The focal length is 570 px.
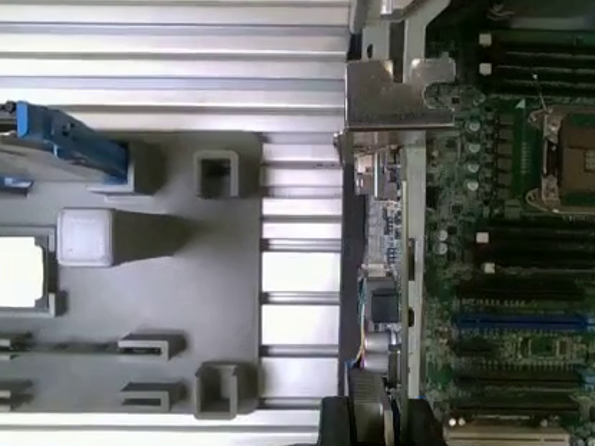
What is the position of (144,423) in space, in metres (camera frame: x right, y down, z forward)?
(-0.114, 0.150, 0.424)

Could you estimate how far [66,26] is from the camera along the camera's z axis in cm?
43.4

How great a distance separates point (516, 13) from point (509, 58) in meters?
0.030

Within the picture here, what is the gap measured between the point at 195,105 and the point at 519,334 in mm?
289

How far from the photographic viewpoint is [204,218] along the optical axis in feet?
1.376

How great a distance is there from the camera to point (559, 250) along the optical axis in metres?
0.386

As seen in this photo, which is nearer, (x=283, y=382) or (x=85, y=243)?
(x=85, y=243)

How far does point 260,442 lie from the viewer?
41.9cm

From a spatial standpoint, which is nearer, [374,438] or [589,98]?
[374,438]

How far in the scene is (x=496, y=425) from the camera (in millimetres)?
388

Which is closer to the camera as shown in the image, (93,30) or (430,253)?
(430,253)

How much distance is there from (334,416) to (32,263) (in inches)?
13.36

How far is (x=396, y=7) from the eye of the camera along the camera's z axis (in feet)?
0.826

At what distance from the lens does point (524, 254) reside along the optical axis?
387 mm

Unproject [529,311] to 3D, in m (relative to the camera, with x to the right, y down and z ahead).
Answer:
(0.165, 0.063, 0.389)

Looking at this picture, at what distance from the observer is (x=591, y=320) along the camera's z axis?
38.6 cm

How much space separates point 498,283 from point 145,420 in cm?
27.8
